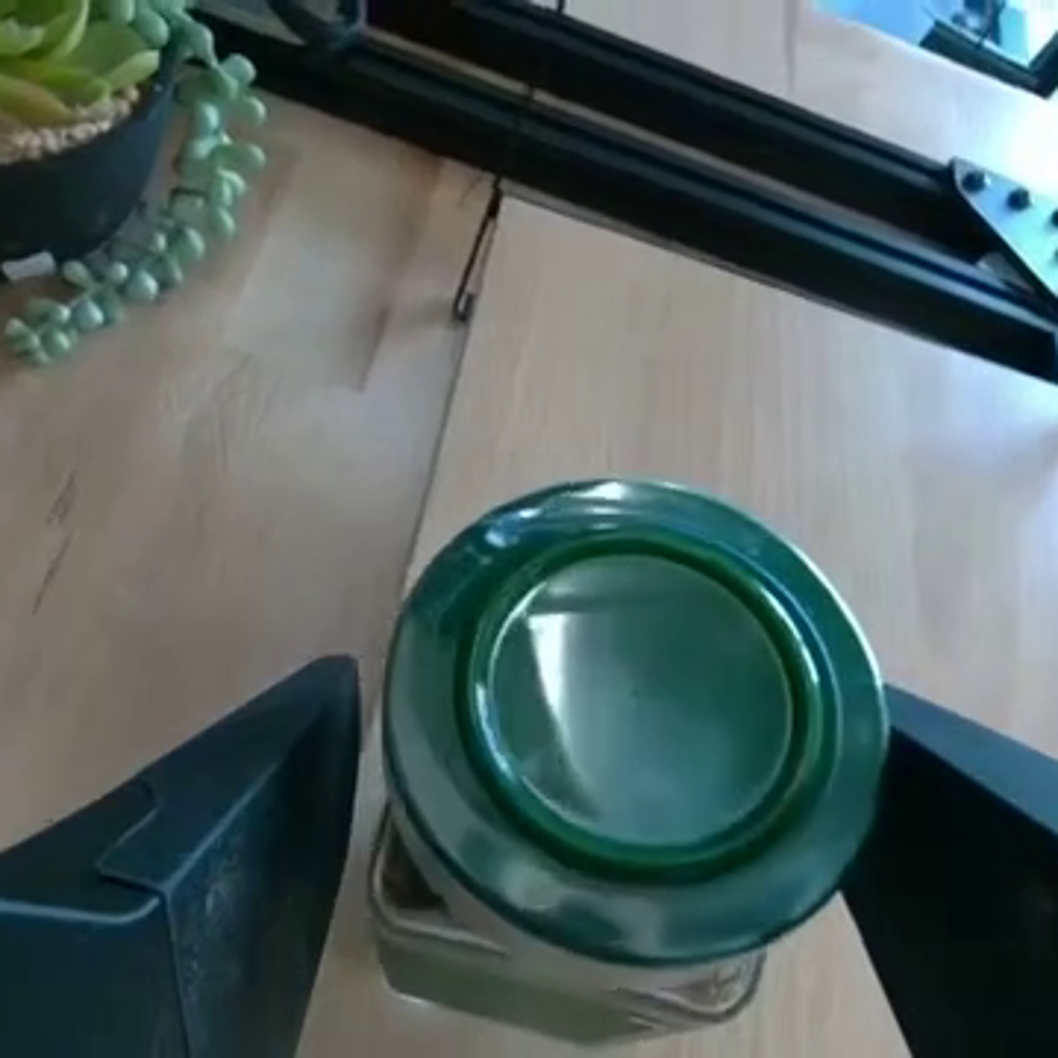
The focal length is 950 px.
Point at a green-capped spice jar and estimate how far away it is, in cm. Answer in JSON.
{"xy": [636, 715], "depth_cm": 8.3}
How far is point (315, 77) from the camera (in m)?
0.318
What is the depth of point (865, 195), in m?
0.365
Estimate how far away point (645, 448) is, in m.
0.236
